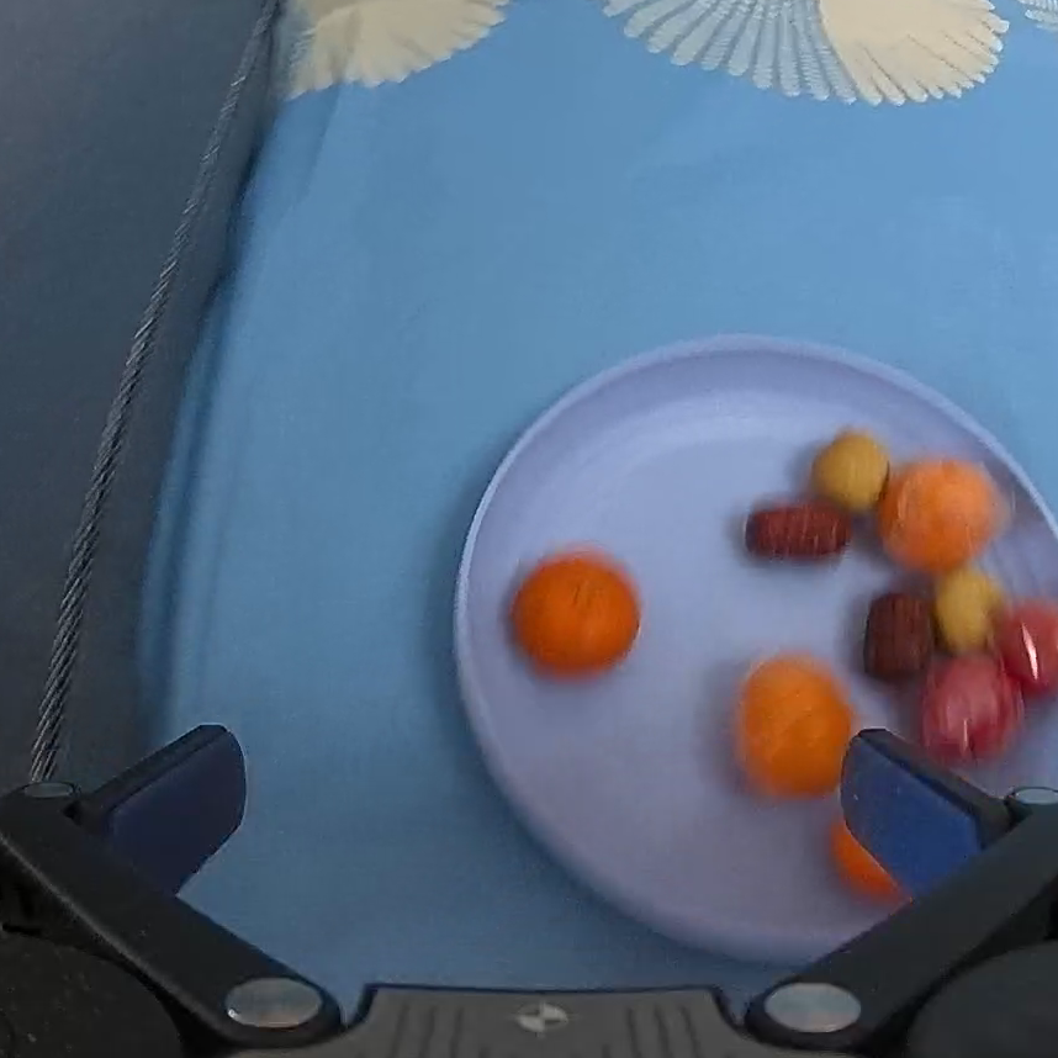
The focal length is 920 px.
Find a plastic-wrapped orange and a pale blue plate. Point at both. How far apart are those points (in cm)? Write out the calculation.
Plastic-wrapped orange: pixel (797, 723), depth ≈ 23.8 cm
Pale blue plate: pixel (652, 461), depth ≈ 30.4 cm
Gap across the image ≈ 8.1 cm
Depth gap = 30.4 − 23.8 = 6.6 cm
Straight-line distance = √(gap across the image² + depth gap²) = √(8.1² + 6.6²) = 10.4 cm
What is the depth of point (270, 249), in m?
0.362
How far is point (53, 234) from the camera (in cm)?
24.2
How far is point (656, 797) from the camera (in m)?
0.251
